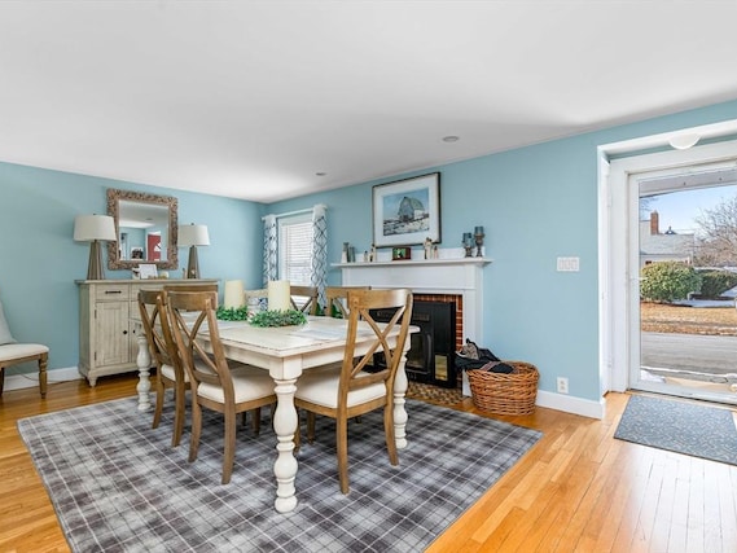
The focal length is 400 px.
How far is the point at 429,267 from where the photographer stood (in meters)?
3.88

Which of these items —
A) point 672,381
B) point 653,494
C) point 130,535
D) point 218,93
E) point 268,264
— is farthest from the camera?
point 268,264

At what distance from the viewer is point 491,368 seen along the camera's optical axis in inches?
127

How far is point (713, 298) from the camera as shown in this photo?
11.3 ft

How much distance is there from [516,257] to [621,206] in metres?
1.07

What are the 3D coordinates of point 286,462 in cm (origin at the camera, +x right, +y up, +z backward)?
(-38, -86, -186)

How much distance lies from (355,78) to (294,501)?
7.18ft

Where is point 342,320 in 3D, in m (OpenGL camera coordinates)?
(-0.19, -0.32, -2.95)

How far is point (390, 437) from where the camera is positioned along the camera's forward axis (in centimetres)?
219

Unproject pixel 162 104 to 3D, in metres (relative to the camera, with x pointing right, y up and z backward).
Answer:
(-1.31, 1.09, -2.53)

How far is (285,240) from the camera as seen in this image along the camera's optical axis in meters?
5.71

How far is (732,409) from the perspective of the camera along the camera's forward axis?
312cm

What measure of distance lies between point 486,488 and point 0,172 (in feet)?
15.9

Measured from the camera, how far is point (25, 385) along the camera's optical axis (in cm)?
383

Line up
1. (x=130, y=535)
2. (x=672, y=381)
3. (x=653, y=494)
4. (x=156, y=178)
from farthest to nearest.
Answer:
(x=156, y=178) → (x=672, y=381) → (x=653, y=494) → (x=130, y=535)

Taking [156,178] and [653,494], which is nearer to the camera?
[653,494]

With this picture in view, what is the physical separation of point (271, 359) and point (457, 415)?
1.77m

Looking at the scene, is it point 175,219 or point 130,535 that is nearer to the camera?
point 130,535

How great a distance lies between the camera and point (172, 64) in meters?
2.06

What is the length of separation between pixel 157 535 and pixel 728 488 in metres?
2.67

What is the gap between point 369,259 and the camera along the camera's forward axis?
4520mm

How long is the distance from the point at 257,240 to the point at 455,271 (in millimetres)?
3247

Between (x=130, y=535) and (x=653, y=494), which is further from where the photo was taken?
(x=653, y=494)
